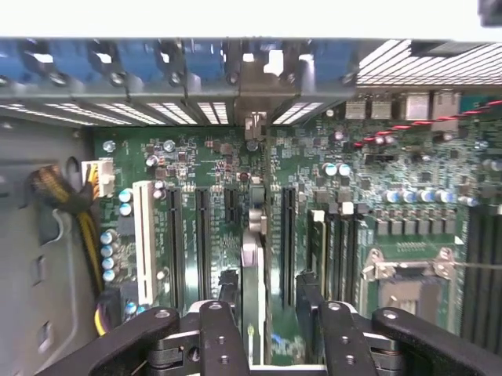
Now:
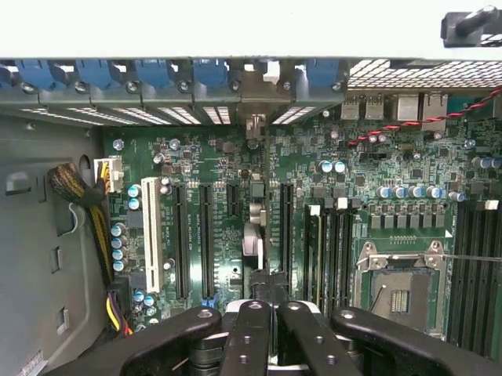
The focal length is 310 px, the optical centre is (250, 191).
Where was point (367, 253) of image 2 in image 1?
[373, 261]
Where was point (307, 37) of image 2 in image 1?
[319, 13]
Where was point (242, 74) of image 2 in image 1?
[241, 65]
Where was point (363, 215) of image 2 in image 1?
[369, 221]
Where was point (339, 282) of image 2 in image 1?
[343, 292]
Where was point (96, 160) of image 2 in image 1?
[84, 163]
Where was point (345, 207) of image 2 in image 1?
[351, 212]
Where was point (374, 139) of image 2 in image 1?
[381, 140]
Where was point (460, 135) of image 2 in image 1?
[471, 136]
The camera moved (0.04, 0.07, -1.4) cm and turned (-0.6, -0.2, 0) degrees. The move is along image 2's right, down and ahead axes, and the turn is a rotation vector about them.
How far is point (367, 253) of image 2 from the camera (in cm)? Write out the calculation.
In image 1: (373, 261)
Lens distortion: small
Without the rotation = (373, 261) rotated by (0.6, 0.2, 0) degrees = (374, 258)
Disparity in x = 374 - 367 = 7 px, too small to triangulate
Depth ≈ 24.8 cm
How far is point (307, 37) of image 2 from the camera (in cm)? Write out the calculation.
In image 1: (319, 13)
Lens distortion: small
Without the rotation = (319, 13) rotated by (0.6, 0.2, 0) degrees = (321, 9)
Disparity in y = 9 - 37 = -28 px
Pixels from centre = 9 - 191 = -182 px
Depth = (focal length · move down - pixels from centre · move ahead) / disparity = (310 · 0.07 - (-182) · (-1.4)) / (-28) = (21.7 - 254.8) / (-28) = -233.1 / (-28) = 8.3 cm
